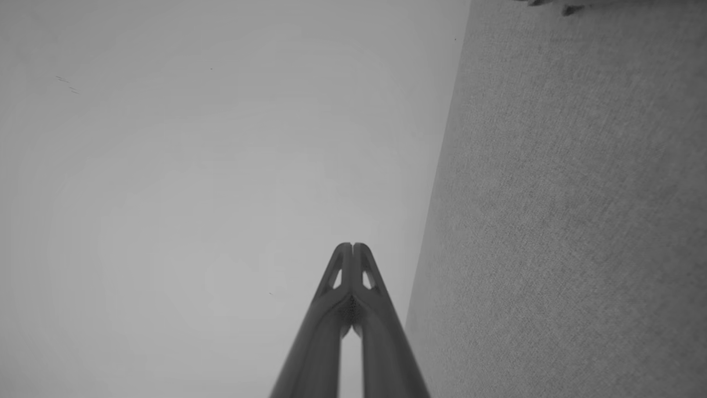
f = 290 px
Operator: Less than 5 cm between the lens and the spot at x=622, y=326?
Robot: nope
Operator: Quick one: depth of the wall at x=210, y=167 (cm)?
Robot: about 54.0 cm
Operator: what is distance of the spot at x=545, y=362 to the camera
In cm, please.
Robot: about 16.8 cm
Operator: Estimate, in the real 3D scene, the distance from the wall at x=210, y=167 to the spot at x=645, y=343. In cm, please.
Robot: about 59.3 cm
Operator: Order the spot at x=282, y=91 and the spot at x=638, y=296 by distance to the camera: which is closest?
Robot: the spot at x=638, y=296
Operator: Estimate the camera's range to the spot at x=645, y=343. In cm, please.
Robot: about 11.3 cm
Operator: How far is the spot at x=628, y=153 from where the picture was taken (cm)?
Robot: about 12.1 cm
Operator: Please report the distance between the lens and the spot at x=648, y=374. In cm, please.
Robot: about 11.2 cm
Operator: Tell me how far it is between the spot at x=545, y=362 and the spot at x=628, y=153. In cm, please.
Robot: about 12.7 cm
